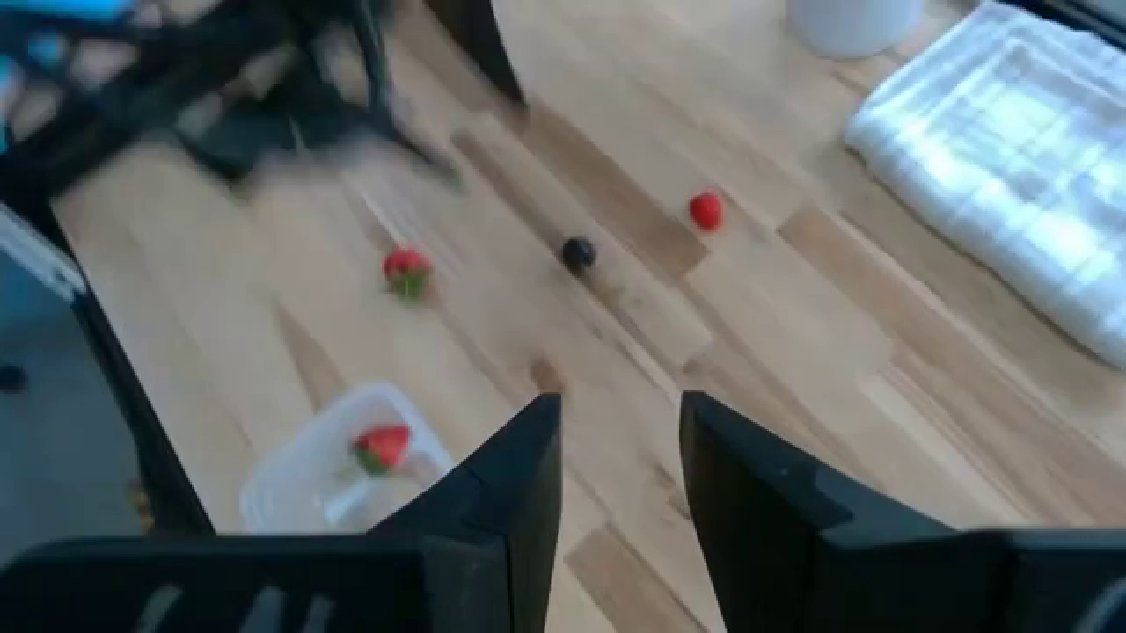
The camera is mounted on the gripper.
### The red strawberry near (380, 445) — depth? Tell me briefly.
About 38.5 cm from the camera.

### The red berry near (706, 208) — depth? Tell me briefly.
About 42.2 cm from the camera.

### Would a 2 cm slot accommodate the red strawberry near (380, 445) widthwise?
No

